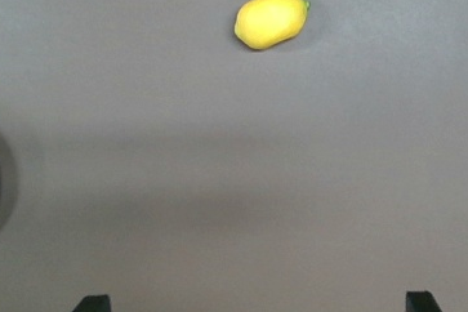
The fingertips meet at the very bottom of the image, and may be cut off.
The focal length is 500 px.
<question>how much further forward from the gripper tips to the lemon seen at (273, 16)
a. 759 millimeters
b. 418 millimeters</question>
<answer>b.</answer>
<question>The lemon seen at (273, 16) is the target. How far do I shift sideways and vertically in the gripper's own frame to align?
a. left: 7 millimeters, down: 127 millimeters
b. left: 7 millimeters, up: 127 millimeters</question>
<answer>b.</answer>
